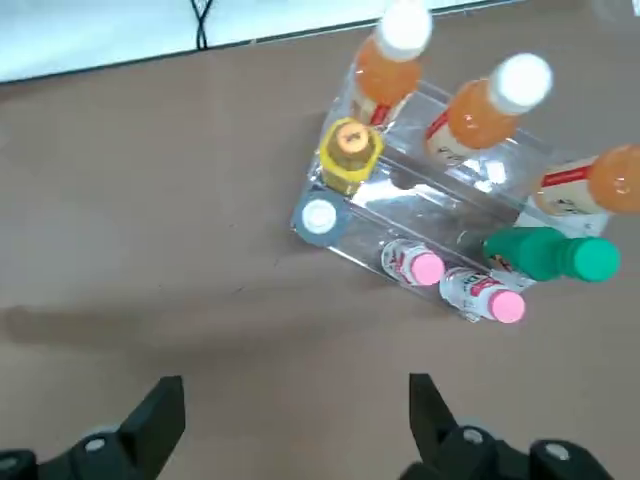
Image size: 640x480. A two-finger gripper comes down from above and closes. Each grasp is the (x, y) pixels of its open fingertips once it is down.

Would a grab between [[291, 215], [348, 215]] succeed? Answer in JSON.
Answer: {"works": true}

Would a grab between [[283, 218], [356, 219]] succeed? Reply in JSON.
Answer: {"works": true}

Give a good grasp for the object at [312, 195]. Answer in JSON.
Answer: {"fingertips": [[285, 209], [355, 223]]}

